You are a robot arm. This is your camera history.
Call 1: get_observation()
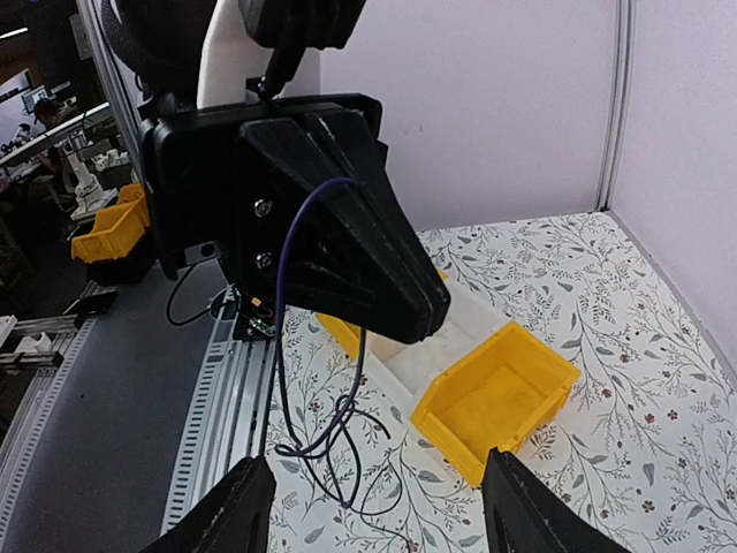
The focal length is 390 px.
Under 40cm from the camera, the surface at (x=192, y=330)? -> Nope.
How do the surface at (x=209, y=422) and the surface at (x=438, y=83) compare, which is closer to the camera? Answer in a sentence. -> Of the surface at (x=209, y=422) and the surface at (x=438, y=83), the one in front from the camera's view is the surface at (x=209, y=422).
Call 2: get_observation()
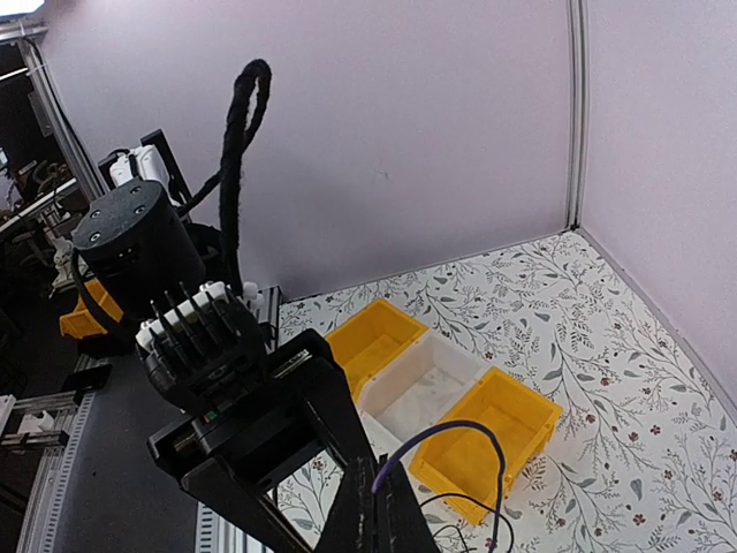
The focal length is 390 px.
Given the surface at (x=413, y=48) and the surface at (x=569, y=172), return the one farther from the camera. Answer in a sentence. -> Out of the surface at (x=413, y=48) and the surface at (x=569, y=172), the one further from the camera is the surface at (x=569, y=172).
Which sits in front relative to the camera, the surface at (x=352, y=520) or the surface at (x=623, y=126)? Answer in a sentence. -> Comparing the surface at (x=352, y=520) with the surface at (x=623, y=126), the nearer to the camera is the surface at (x=352, y=520).
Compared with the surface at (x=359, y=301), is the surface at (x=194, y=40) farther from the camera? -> Nope.
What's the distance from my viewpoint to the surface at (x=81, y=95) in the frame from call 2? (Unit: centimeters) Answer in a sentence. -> Along the camera's viewing axis, the surface at (x=81, y=95) in the frame from call 2 is 55.5cm out.
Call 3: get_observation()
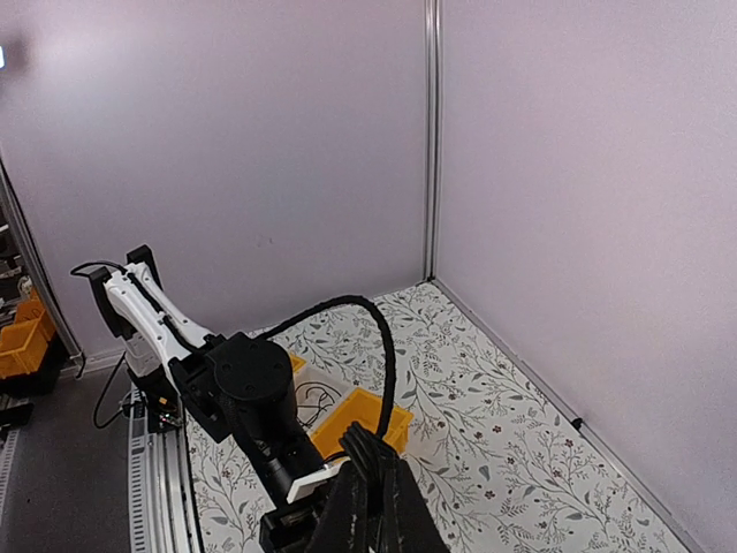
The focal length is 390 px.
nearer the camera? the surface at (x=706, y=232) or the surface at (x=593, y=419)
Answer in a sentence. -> Comparing the surface at (x=706, y=232) with the surface at (x=593, y=419), the nearer to the camera is the surface at (x=706, y=232).
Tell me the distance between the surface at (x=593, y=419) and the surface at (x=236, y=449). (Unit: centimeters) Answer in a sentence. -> The distance from the surface at (x=593, y=419) to the surface at (x=236, y=449) is 69.5cm.
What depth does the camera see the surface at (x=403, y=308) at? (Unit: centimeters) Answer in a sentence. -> The range from the camera to the surface at (x=403, y=308) is 102.1cm.
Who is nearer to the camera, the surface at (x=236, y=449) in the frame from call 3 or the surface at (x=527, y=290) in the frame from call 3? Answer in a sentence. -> Of the surface at (x=236, y=449) in the frame from call 3 and the surface at (x=527, y=290) in the frame from call 3, the shallower in depth is the surface at (x=236, y=449) in the frame from call 3.
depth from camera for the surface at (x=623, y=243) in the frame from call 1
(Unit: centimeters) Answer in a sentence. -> In camera coordinates, the surface at (x=623, y=243) in the frame from call 1 has a depth of 69.1cm.
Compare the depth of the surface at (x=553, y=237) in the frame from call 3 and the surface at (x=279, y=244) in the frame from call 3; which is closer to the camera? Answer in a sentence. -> Checking the surface at (x=553, y=237) in the frame from call 3 against the surface at (x=279, y=244) in the frame from call 3, the one with less depth is the surface at (x=553, y=237) in the frame from call 3.
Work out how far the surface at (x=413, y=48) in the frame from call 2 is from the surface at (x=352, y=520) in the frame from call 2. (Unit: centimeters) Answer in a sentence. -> The real-world distance between the surface at (x=413, y=48) in the frame from call 2 and the surface at (x=352, y=520) in the frame from call 2 is approximately 72.0cm.
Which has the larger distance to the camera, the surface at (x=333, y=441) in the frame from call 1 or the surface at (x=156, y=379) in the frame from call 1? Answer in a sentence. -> In terms of distance to the camera, between the surface at (x=333, y=441) in the frame from call 1 and the surface at (x=156, y=379) in the frame from call 1 the larger belongs to the surface at (x=156, y=379) in the frame from call 1.
